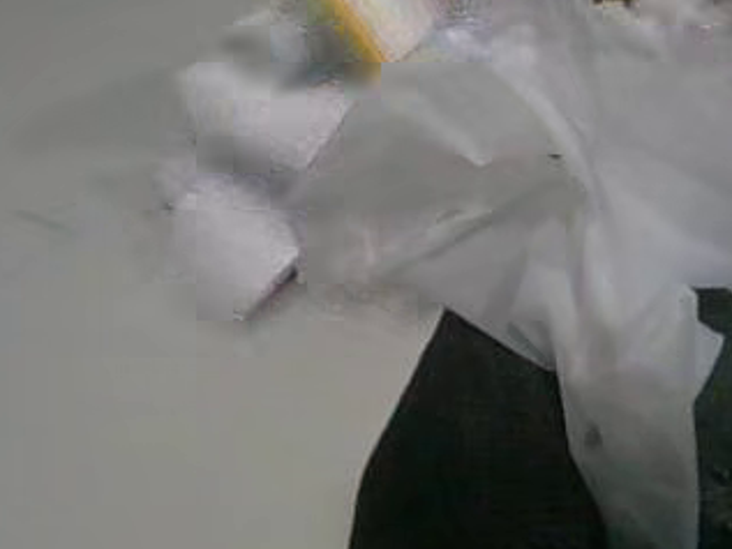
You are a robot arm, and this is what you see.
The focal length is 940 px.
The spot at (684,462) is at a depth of 61 mm.
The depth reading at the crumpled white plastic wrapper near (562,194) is 73 mm.
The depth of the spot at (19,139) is 368 mm.
